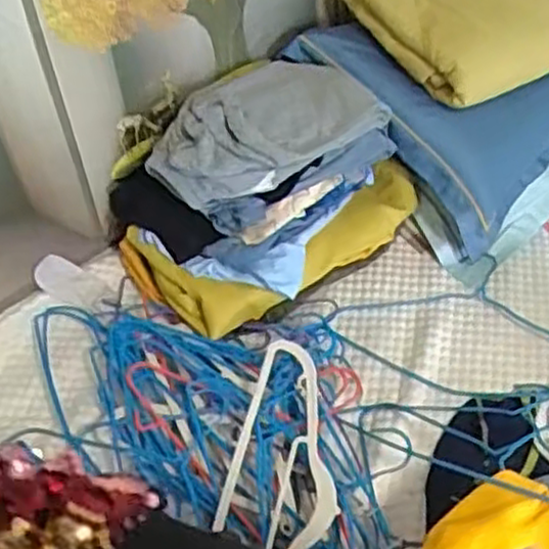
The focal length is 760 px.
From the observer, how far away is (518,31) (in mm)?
1147

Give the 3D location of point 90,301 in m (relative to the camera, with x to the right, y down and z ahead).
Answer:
(-0.286, 0.041, 1.220)

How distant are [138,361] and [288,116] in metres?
0.417

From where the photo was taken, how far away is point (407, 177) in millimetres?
1220

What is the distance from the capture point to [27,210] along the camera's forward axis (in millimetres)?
1210

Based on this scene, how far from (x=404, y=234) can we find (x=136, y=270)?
0.441 meters

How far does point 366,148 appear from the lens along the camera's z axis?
1.146m

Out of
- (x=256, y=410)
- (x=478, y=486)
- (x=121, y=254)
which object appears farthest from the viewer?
(x=121, y=254)

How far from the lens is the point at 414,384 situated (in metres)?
1.086

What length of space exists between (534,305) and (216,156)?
0.548 metres

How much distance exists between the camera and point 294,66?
47.22 inches

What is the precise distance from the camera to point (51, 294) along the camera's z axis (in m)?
1.216

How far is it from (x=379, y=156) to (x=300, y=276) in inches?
9.23

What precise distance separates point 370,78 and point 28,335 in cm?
65.3

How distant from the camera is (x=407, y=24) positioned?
43.85 inches

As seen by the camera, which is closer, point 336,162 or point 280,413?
point 280,413

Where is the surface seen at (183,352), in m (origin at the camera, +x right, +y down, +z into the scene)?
(-0.126, 0.108, 1.085)

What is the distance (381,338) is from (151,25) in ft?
1.915

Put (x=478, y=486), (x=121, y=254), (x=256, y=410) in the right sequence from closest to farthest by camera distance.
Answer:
(x=478, y=486), (x=256, y=410), (x=121, y=254)

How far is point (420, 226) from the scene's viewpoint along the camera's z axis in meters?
1.258

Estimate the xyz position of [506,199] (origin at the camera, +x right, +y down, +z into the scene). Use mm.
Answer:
(381, -122, 1227)

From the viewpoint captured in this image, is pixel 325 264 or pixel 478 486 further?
pixel 325 264

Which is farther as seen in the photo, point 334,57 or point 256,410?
point 334,57
